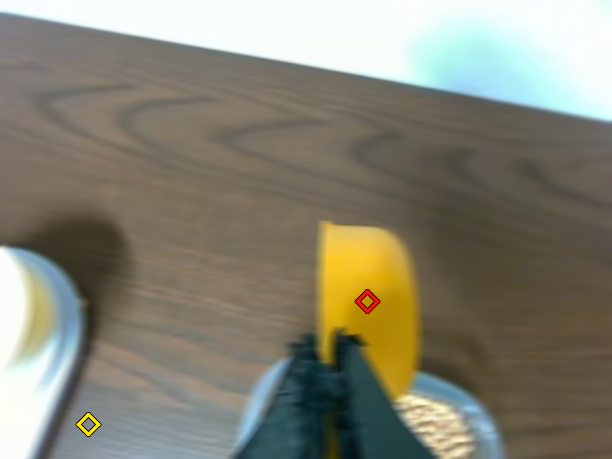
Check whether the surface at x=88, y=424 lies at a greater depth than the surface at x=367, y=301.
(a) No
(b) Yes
b
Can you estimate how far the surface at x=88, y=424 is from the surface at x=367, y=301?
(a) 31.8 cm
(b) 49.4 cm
a
